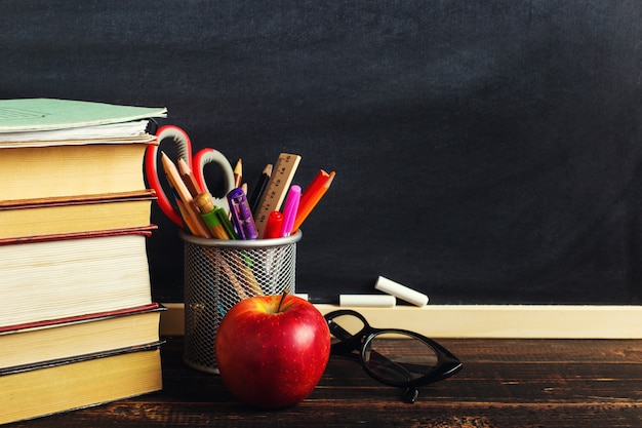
Guess how far the mesh pencil holder at pixel (229, 284) is from the lens. Give it in centimetres. Leave out the unit.
=> 83.3
Let me know the depth of the wooden ruler at pixel (276, 189). Give it in centimetres. Leave out the unit.
=> 86.0
32 cm — is the red apple at pixel (272, 350) closer than that to the camera? (yes/no)
=> no
what is distance of the scissors at pixel (193, 165) to the camera
Give it in centimetres. Leave out the unit.
=> 87.1
Give the depth of the yellow pencil at pixel (185, 198) relative to the camera. Give it in centimetres. Leave out the unit.
=> 82.4
So how far away from us is the eyeglasses at pixel (391, 353) in this picture, in centimetres? Leave out the unit.
=> 86.1
What's the range from the camera to point (458, 194), in centimetres? Leave out the unit.
=> 92.9
From the camera, how far is point (346, 211), in centimetres? Leave out the unit.
=> 92.7
